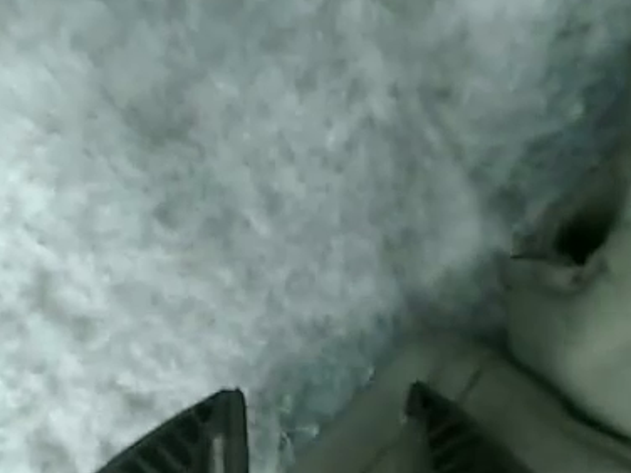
range to the spot at pixel (x=222, y=225) (m) ... 0.14
the spot at pixel (x=272, y=20) distance from the spot at pixel (x=519, y=5) (m) ... 0.04
the spot at pixel (x=272, y=20) depth value (m) ... 0.12
